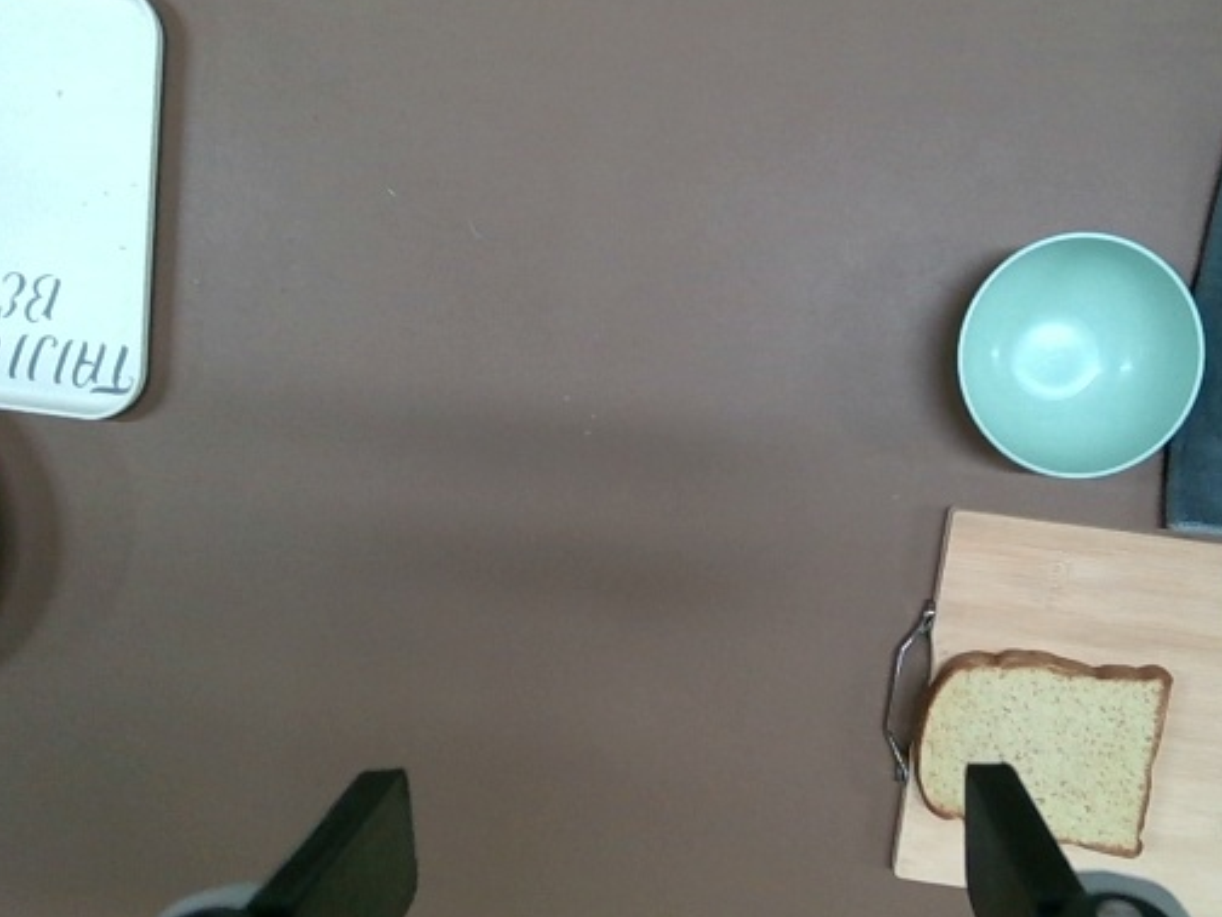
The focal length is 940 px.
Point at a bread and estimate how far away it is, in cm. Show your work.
Position in the image: (1077, 726)
Edge pixels: (921, 722), (1153, 763)
Size in the image = √((1153 − 921)² + (763 − 722)²) = 236 px
Real size ≈ 14.1 cm
Depth = focal length × real size ÷ size in the image = 940 × 14.1 ÷ 236 = 56.2 cm
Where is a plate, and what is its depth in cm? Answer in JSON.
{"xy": [64, 44], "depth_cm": 55.9}
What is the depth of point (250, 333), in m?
0.576
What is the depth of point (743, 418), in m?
0.569
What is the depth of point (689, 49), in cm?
54.8
